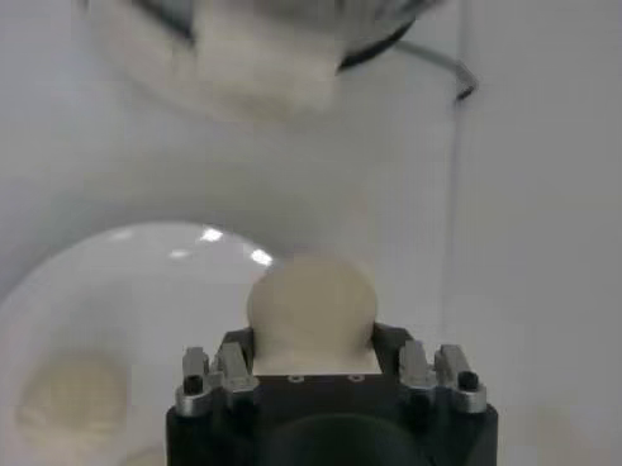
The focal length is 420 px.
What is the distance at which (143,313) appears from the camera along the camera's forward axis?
0.386 metres

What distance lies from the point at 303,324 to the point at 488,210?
0.435 metres

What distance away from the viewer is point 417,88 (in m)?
0.542

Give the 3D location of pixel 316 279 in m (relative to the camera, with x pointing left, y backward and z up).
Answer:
(-0.003, -0.234, -0.026)

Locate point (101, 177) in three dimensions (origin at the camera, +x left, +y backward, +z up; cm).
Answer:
(19.3, -38.1, 5.1)

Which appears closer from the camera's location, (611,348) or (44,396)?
(44,396)

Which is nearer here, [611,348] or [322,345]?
[322,345]

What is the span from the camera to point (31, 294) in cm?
34.1

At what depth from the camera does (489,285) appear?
0.569 metres

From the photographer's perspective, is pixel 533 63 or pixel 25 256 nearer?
pixel 25 256

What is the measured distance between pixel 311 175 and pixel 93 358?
0.931 feet

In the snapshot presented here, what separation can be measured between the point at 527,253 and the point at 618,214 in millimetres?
202

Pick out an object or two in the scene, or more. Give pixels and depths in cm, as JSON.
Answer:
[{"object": "plate", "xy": [118, 271], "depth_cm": 37.2}]

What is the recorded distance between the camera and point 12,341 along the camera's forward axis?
13.24 inches

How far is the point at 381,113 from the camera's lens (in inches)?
20.39

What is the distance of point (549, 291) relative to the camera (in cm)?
61.6

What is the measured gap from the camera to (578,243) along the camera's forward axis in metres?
0.641

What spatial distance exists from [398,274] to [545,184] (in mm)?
287
